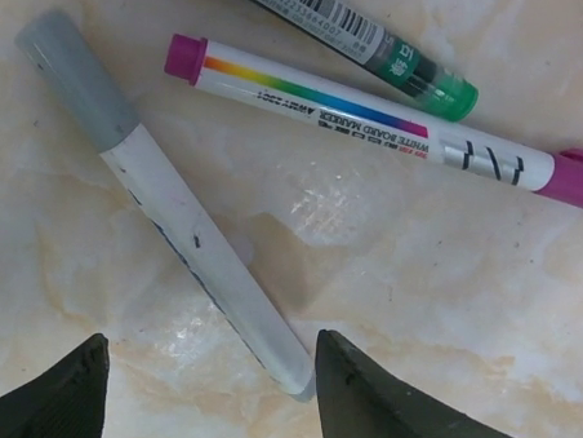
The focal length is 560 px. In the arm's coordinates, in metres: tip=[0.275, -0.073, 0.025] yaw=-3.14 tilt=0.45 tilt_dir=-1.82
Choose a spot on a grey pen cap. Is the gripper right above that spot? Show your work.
Grey pen cap: pixel (52, 44)
Going straight down, the gripper lands at: (209, 318)
Offset right in the image ≈ -0.035 m
Offset up in the image ≈ 0.074 m
Image right, in the arm's axes = (cos(yaw), sin(yaw)) = (cos(-3.14), sin(-3.14)) = (-1.000, -0.002)
Image up, in the arm's axes = (-sin(yaw), cos(yaw)) = (0.002, -1.000)
Move = offset right × image right + offset up × image up = -0.035 × (-1.000, -0.002) + 0.074 × (0.002, -1.000) = (0.035, -0.074) m
New position = tip + move = (0.275, -0.073) + (0.035, -0.074) = (0.310, -0.147) m
Distance to move = √(0.035² + (-0.074)²) = 0.082 m
Lined up (within 0.02 m)? 0.082 ≥ 0.02, so no
